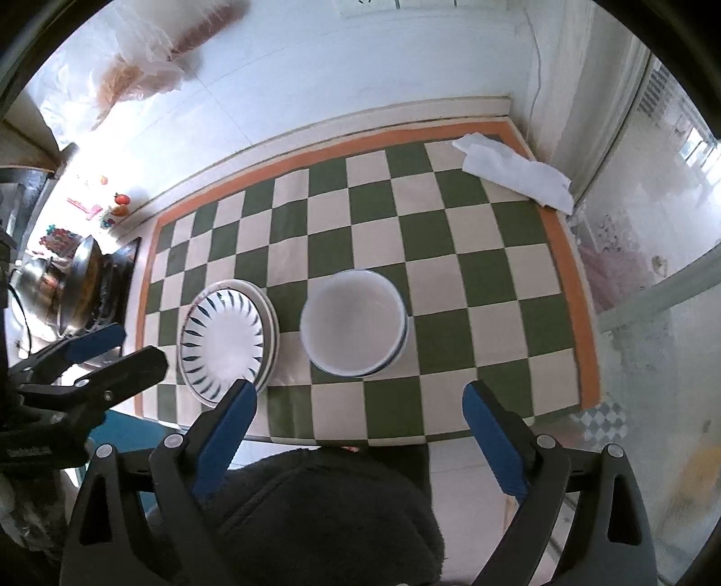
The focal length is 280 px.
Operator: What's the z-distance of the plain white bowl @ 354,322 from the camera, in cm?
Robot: 30 centimetres
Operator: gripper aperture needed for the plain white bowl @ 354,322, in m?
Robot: 0.12 metres
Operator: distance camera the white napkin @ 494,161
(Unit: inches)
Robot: 15 inches
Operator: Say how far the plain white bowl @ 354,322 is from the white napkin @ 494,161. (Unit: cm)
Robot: 34 centimetres
